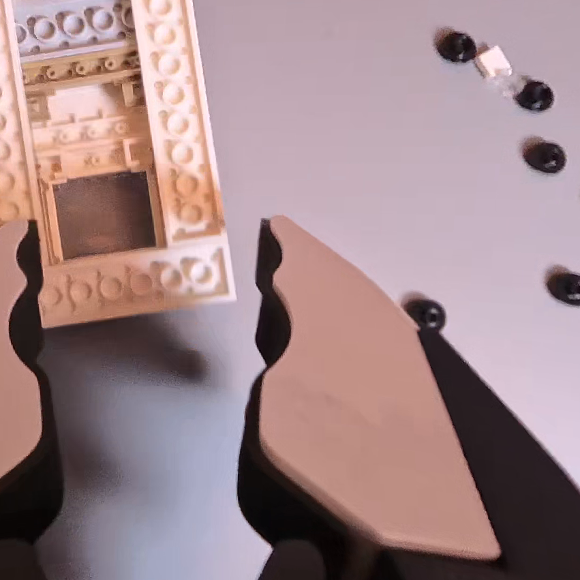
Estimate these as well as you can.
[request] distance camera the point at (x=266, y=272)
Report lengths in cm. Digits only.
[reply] 12.7
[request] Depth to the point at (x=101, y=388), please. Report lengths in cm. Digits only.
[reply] 14.9
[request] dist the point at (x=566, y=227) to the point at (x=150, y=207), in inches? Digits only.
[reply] 5.3
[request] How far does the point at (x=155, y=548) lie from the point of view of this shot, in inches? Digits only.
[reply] 6.0
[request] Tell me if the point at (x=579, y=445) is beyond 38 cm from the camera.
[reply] no
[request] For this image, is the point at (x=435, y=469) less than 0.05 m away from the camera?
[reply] no
